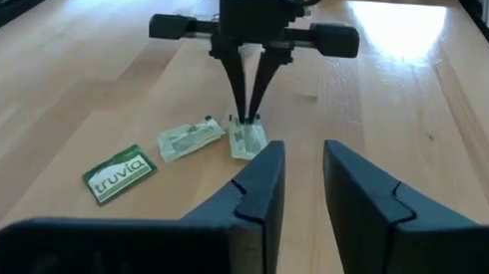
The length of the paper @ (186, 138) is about 2.3 inches.
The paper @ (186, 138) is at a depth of 12.2 inches.
